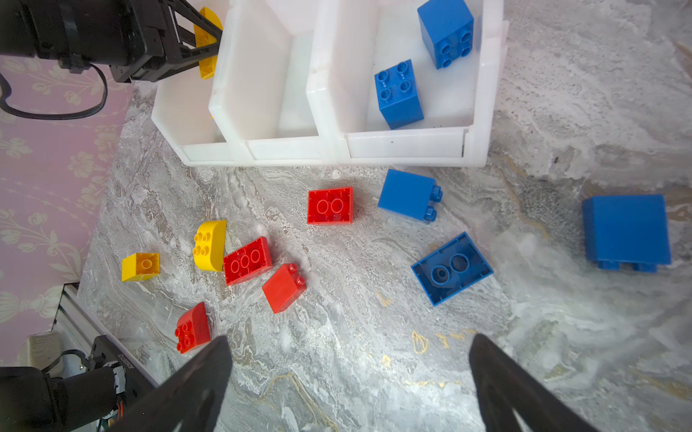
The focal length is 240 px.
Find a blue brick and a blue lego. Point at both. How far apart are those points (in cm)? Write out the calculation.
Blue brick: pixel (395, 81), depth ≈ 19.9 cm
Blue lego: pixel (625, 221), depth ≈ 14.7 cm
Difference across the image ≈ 16.7 cm
Depth difference = 19.9 - 14.7 = 5.2 cm
Total distance = sqrt(difference across the image^2 + depth difference^2) = sqrt(16.7^2 + 5.2^2) = 17.5 cm
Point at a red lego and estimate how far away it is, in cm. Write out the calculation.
Position in the image: (330, 203)
Edges: (308, 205), (352, 205)
Span in the image = 352 - 308 = 44 px
True span ≈ 4.5 cm
Distance from the camera = focal length * true span / span in the image = 240 * 4.5 / 44 = 24.5 cm
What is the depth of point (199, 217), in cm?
35.3
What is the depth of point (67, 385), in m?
0.323
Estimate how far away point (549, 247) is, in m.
0.173
